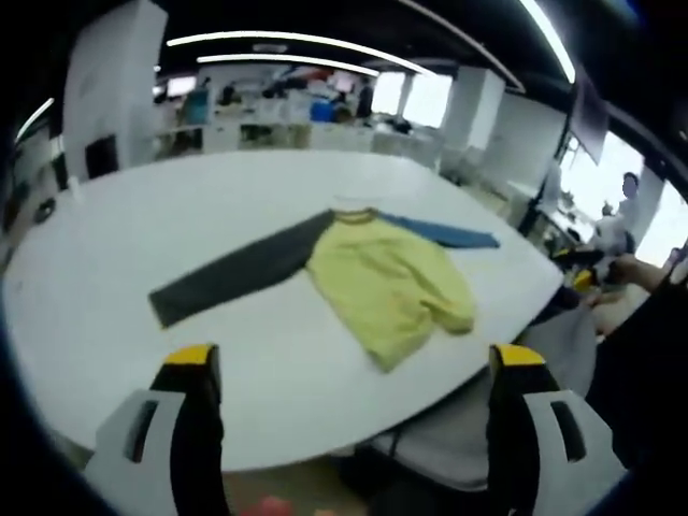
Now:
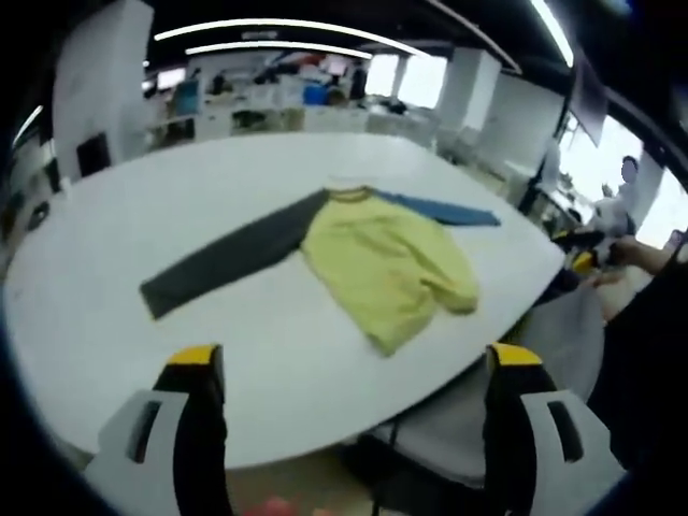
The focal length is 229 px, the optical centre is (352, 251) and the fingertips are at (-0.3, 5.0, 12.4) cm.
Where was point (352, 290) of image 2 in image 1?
[355, 310]
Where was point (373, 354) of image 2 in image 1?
[373, 370]
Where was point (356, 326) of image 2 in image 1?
[358, 343]
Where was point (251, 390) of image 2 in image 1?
[252, 399]
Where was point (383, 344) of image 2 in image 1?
[382, 360]
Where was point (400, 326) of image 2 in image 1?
[399, 344]
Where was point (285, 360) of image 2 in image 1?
[288, 373]
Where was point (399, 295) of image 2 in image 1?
[399, 315]
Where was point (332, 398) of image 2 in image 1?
[333, 409]
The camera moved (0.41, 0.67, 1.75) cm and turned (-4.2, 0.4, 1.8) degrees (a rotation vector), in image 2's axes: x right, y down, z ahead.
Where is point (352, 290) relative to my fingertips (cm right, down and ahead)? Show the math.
Match in image 1: (355, 310)
Lens distortion: small
Without the rotation = (355, 310) rotated by (4.2, -0.4, -1.8) degrees = (355, 292)
Shift in x = 355 - 352 = 3 px, too small to triangulate
Depth ≈ 35.0 cm
Right of the camera ≈ -0.1 cm
Down from the camera ≈ 6.1 cm
Offset = (right, down, depth) - fingertips = (-0.1, 6.1, 35.0) - (-0.3, 5.0, 12.4) = (0.2, 1.1, 22.6) cm
Between the fingers? no
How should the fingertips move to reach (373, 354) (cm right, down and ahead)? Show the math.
Match in image 1: (373, 370)
Lens distortion: small
Without the rotation = (373, 370) rotated by (4.2, -0.4, -1.8) degrees = (374, 349)
Shift in y = 349 - 354 = -5 px, too small to triangulate
Depth ≈ 27.7 cm
Right of the camera ≈ 2.7 cm
Down from the camera ≈ 13.4 cm
Offset = (right, down, depth) - fingertips = (2.7, 13.4, 27.7) - (-0.3, 5.0, 12.4) = (3.0, 8.4, 15.3) cm
Between the fingers? no
